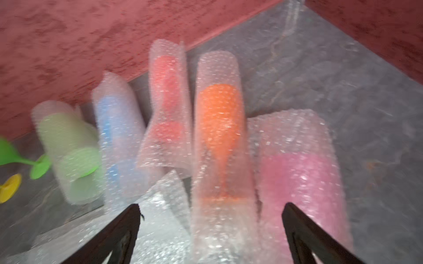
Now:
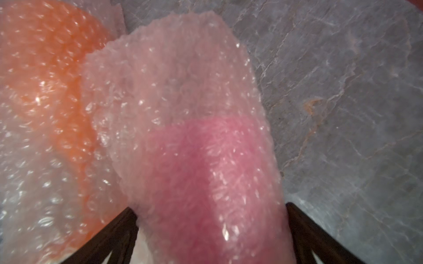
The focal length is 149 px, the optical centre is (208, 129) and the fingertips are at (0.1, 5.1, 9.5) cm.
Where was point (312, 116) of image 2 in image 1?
[372, 173]
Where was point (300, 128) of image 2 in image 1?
[362, 178]
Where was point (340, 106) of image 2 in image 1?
[397, 171]
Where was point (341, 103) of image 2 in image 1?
[397, 169]
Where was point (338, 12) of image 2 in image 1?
[396, 108]
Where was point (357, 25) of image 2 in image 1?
[412, 119]
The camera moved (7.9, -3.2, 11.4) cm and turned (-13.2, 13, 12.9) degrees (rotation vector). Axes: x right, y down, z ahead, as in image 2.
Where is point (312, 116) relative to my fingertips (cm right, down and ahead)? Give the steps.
In image 1: (372, 173)
Lens distortion: small, but non-square pixels can throw off triangulation
Estimated depth ≈ 14.5 cm
Right of the camera = (x - centre x) * depth / focal length = (312 - 208) * 14.5 / 149 = 10.1 cm
Down from the camera = (y - centre y) * depth / focal length = (116 - 129) * 14.5 / 149 = -1.3 cm
From the fingertips = (right, down, depth) - fingertips = (10.1, -1.3, 14.5) - (0.1, 5.1, 9.5) = (10.0, -6.4, 5.0) cm
Would closing now pinch that exact spot? no
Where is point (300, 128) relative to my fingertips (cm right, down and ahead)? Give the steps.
In image 1: (362, 178)
Lens distortion: small, but non-square pixels can throw off triangulation
Estimated depth ≈ 14.5 cm
Right of the camera = (x - centre x) * depth / focal length = (300 - 208) * 14.5 / 149 = 9.0 cm
Down from the camera = (y - centre y) * depth / focal length = (128 - 129) * 14.5 / 149 = -0.1 cm
From the fingertips = (right, down, depth) - fingertips = (9.0, -0.1, 14.5) - (0.1, 5.1, 9.5) = (8.9, -5.2, 5.0) cm
Would closing now pinch that exact spot? no
